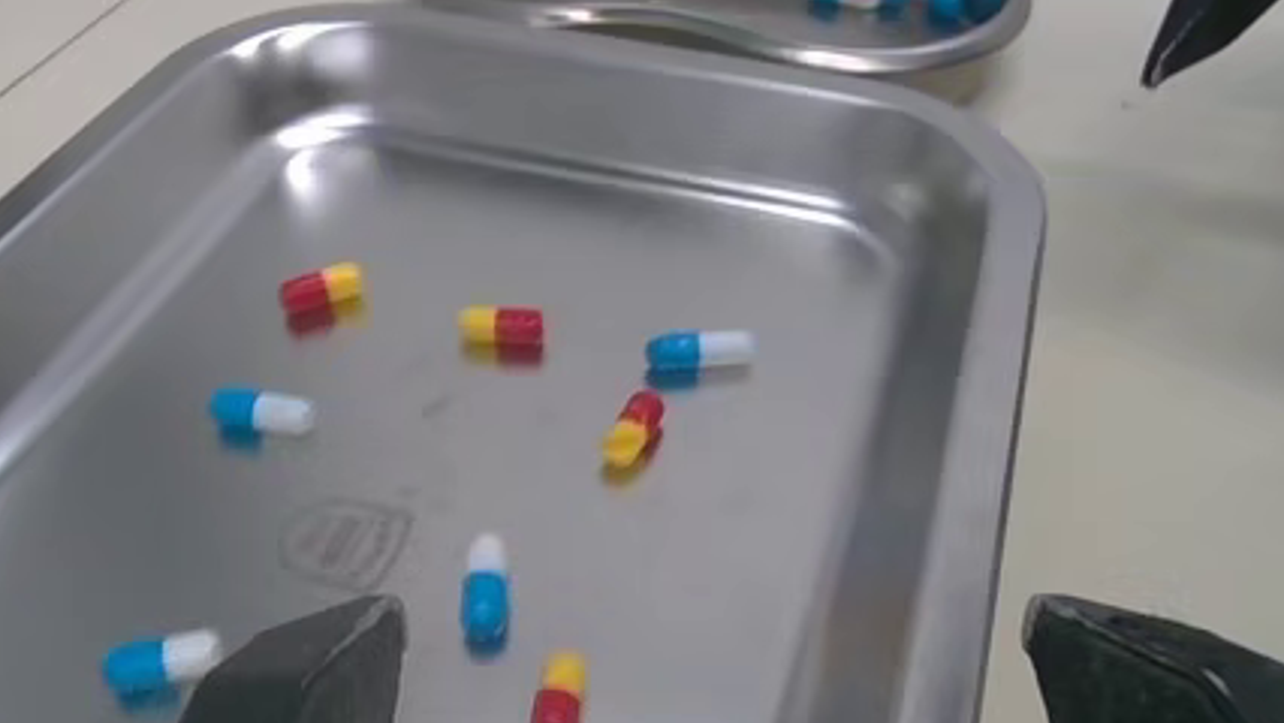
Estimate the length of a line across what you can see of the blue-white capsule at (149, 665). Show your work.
Actual size: about 1.9 cm
Edge pixels: (104, 677), (221, 648)
Size in pixels = sqrt((221 - 104)^2 + (677 - 648)^2) = 121 px
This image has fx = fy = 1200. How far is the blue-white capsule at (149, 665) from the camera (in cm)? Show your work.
Distance from the camera = focal length * actual size / size in pixels = 1200 * 1.9 / 121 = 18.8 cm
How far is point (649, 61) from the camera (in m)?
0.29
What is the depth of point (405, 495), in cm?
22.7
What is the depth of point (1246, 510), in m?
0.22
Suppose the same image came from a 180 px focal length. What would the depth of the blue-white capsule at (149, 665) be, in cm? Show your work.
Distance from the camera = focal length * actual size / size in pixels = 180 * 1.9 / 121 = 2.8 cm
